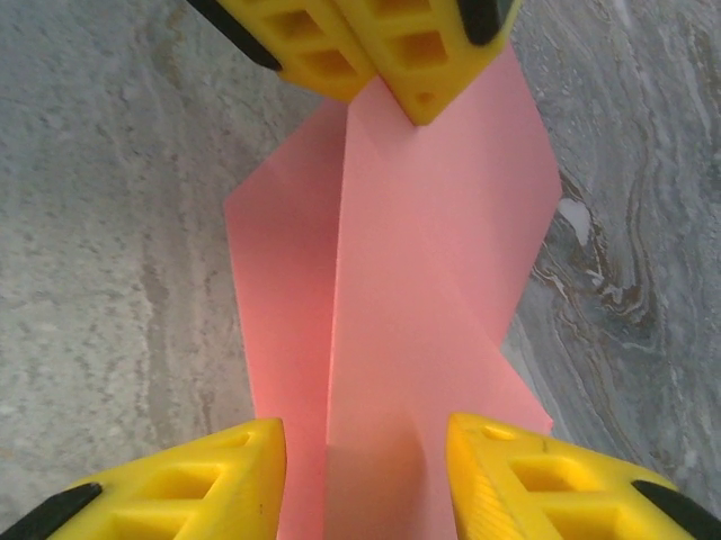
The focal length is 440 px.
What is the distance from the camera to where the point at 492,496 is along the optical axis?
0.210 feet

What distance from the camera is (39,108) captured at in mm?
115

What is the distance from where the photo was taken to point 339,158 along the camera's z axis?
14.9cm

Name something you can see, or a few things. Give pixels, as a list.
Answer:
- paper (439, 248)

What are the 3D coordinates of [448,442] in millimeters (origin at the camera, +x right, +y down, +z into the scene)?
(18, 36, 91)

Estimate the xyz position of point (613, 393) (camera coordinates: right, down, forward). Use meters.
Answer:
(0.096, 0.047, 0.166)

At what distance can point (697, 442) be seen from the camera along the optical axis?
176 mm

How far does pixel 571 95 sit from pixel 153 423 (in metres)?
0.230

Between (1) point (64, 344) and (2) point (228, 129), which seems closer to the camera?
(1) point (64, 344)

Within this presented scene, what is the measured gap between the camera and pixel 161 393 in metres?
0.106

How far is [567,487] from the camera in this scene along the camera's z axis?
7.1 centimetres

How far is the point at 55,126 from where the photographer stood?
115 mm

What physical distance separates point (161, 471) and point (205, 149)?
0.305ft

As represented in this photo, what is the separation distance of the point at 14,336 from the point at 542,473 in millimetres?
112

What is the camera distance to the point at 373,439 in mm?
95

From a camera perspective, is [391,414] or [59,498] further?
[391,414]

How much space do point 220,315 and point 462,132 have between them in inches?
3.48

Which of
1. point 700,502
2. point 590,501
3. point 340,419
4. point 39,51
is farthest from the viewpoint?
point 700,502
